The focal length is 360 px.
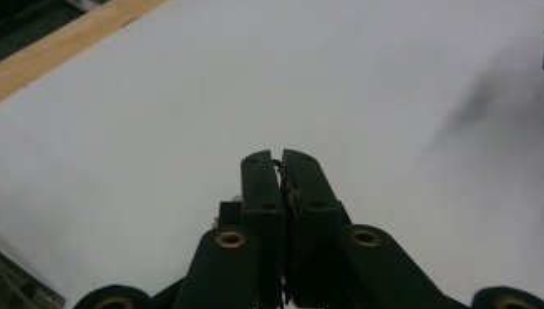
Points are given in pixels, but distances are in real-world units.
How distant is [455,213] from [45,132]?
12.45 inches

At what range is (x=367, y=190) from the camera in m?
0.253

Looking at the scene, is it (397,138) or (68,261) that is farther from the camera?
(397,138)

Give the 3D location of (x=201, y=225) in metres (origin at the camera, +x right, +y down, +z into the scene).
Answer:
(-0.047, 0.047, 0.234)

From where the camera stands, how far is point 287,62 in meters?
0.344

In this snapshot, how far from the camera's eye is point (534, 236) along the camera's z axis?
0.760 feet

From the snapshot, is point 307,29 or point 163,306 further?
point 307,29

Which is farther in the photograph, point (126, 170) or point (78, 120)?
point (78, 120)

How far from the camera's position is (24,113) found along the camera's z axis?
0.982 feet

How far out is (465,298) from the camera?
20.7 cm

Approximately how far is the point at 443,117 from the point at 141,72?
26.6cm

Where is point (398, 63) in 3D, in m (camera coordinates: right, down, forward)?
(0.114, -0.082, 0.341)

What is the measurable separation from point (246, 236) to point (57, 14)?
1937mm

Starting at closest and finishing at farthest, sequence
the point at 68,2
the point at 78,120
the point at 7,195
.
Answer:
the point at 7,195, the point at 78,120, the point at 68,2

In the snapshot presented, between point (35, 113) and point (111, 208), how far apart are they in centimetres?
13.4

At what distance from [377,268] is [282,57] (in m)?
0.306

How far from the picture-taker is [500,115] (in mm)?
298

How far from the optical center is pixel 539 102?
30.8cm

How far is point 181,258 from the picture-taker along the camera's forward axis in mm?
218

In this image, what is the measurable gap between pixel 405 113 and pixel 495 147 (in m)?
0.067

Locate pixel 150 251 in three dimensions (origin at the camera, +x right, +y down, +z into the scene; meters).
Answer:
(-0.078, 0.062, 0.221)

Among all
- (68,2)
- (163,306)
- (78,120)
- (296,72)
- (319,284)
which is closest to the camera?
(163,306)

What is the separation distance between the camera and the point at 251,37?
0.369 m
